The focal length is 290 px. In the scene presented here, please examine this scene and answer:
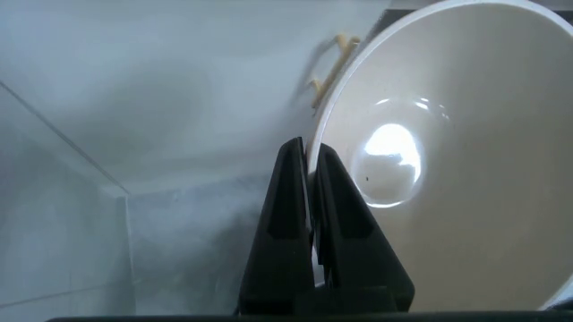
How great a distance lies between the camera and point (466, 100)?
0.466ft

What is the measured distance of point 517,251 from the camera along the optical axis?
0.129 metres

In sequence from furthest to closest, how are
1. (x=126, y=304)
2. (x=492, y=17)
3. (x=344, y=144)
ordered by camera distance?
(x=126, y=304)
(x=344, y=144)
(x=492, y=17)

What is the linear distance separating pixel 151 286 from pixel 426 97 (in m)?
0.818

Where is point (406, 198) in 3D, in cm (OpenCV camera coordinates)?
(6.7, 1.8, 16.1)

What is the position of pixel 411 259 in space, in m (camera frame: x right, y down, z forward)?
(0.064, 0.048, 0.147)

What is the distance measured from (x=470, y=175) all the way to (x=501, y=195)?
0.016m

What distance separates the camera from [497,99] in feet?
0.442

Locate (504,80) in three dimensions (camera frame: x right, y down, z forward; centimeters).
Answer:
(9.7, -3.8, 12.8)

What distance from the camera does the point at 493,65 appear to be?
125 millimetres

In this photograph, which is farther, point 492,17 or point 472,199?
point 472,199

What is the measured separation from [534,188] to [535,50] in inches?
2.40

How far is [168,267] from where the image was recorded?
0.767m

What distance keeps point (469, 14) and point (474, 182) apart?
85mm

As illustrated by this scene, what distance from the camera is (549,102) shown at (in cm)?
12.1

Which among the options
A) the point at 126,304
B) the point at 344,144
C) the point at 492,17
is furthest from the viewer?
the point at 126,304

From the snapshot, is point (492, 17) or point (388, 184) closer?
point (492, 17)

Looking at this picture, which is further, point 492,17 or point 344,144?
point 344,144

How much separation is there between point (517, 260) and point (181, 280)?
795mm

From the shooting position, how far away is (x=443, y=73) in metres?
0.134

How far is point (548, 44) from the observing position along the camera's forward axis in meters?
0.106

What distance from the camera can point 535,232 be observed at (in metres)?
0.127
